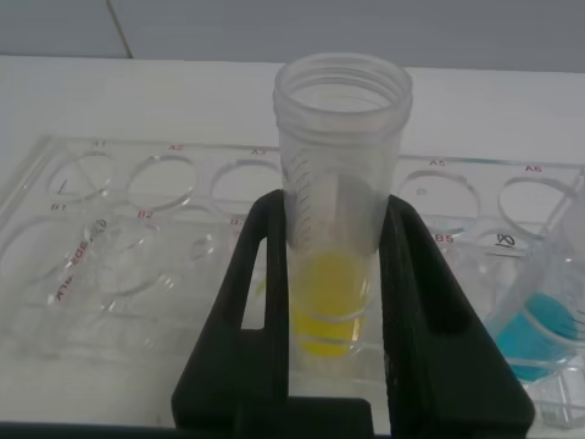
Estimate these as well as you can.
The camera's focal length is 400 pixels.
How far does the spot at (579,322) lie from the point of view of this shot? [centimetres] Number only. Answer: 11.7
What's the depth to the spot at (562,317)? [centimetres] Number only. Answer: 12.1
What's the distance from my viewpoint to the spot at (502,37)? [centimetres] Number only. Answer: 28.3
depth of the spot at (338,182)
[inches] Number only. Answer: 4.1
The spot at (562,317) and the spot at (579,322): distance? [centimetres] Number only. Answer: 0.4
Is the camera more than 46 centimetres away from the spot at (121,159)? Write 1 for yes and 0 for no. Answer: 0
